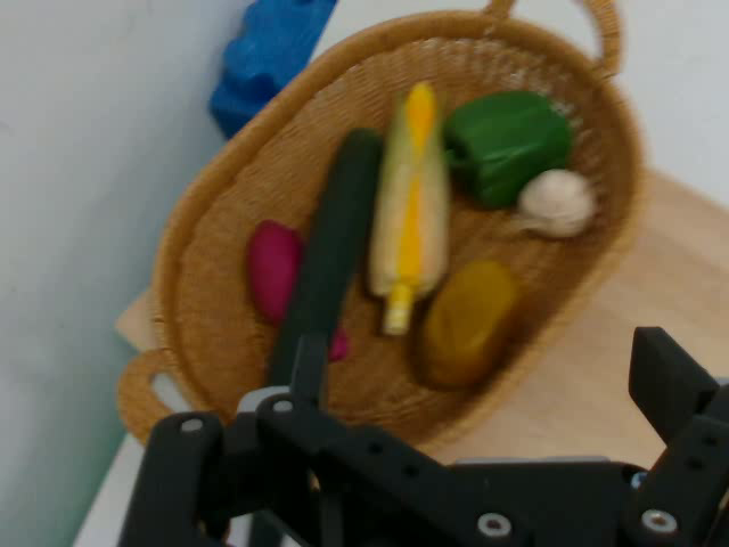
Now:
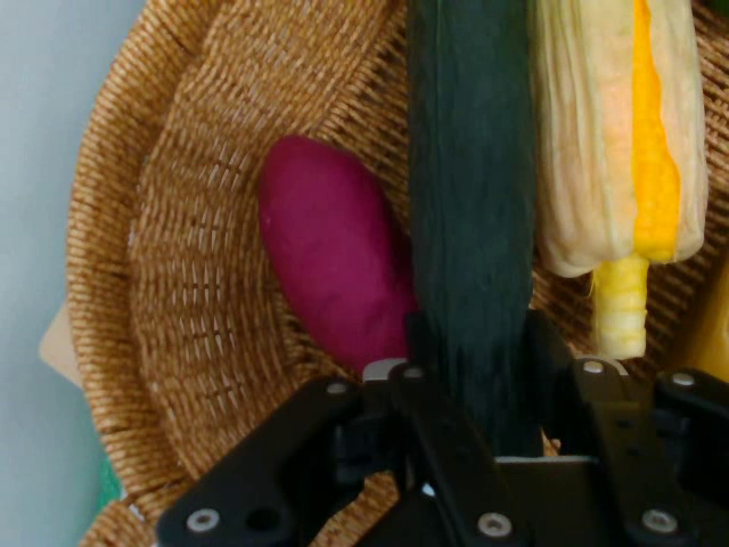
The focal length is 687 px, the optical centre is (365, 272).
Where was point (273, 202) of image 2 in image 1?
[252, 244]
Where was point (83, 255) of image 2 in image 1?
[165, 248]
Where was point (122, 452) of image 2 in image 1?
[162, 331]
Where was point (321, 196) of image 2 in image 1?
[274, 243]
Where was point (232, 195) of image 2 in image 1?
[235, 251]
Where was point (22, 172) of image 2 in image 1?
[117, 256]
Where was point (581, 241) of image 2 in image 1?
[380, 273]
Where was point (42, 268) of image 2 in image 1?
[109, 319]
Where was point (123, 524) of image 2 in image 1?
[155, 356]
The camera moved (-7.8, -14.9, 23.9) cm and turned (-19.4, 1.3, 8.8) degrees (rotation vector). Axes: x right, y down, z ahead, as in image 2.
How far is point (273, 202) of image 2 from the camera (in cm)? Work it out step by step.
Same point in image 1: (252, 244)
Lens distortion: small
Without the rotation = (252, 244) rotated by (19.4, -1.3, -8.8) degrees = (205, 20)
Shift in y = 20 − 202 = -182 px
Pixels from centre = 20 − 272 = -252 px
Depth = (focal length × move down − pixels from centre × move ahead) / shift = (687 × (-14.9) − (-252) × 23.9) / (-182) = (-10236.3 − (-6022.8)) / (-182) = -4213.5 / (-182) = 23.2 cm
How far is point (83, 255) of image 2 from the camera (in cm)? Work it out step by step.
Same point in image 1: (165, 248)
Lens distortion: small
Without the rotation = (165, 248) rotated by (19.4, -1.3, -8.8) degrees = (114, 39)
Shift in y = 39 − 255 = -216 px
Pixels from centre = 39 − 272 = -233 px
Depth = (focal length × move down − pixels from centre × move ahead) / shift = (687 × (-14.9) − (-233) × 23.9) / (-216) = (-10236.3 − (-5568.7)) / (-216) = -4667.6 / (-216) = 21.6 cm
